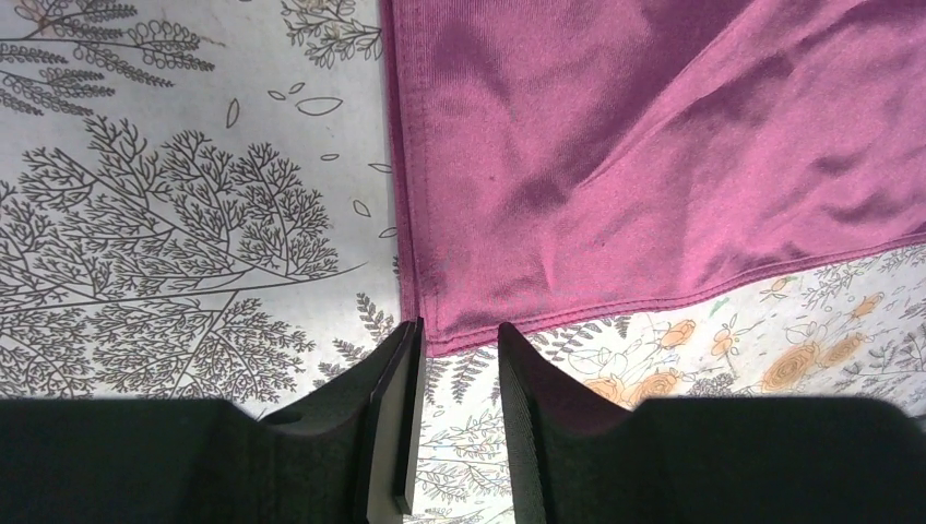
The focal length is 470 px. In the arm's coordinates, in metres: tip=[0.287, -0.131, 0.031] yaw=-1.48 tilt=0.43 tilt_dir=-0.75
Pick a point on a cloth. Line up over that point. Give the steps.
Cloth: at (661, 147)
Where the gripper would land: (440, 290)
Offset right in the picture: about 0.080 m
Offset up in the picture: about 0.043 m
Picture right, in the arm's axes = (cos(yaw), sin(yaw)) = (cos(-1.48), sin(-1.48)) = (0.091, -0.996)
Picture up, in the arm's axes = (-sin(yaw), cos(yaw)) = (0.996, 0.091)
Move = offset right * picture right + offset up * picture up = 0.080 * (0.091, -0.996) + 0.043 * (0.996, 0.091) = (0.050, -0.076) m
New position = tip + move = (0.287, -0.131) + (0.050, -0.076) = (0.337, -0.207) m
Length of the move = sqrt(0.050^2 + (-0.076)^2) = 0.091 m
Lined up before moving (within 0.02 m)? 0.091 >= 0.02, so no
